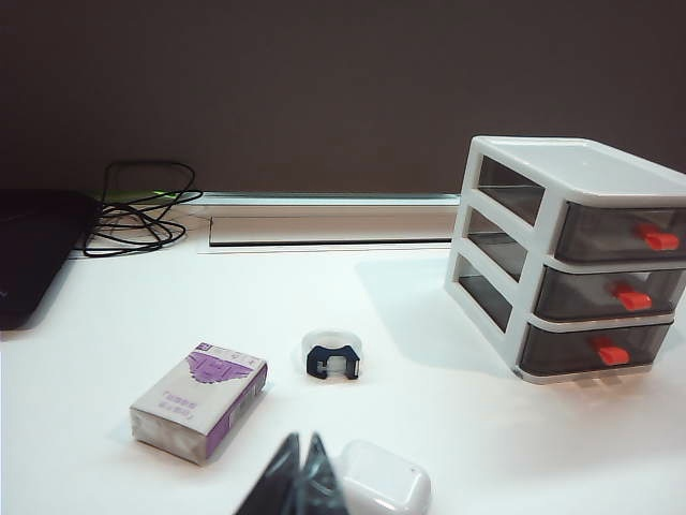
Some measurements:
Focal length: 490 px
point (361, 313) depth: 45.2 centimeters
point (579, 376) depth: 39.0 centimeters
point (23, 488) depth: 26.4 centimeters
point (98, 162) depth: 59.5 centimeters
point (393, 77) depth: 62.0 centimeters
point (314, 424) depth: 32.6 centimeters
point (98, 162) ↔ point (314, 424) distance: 45.3 centimeters
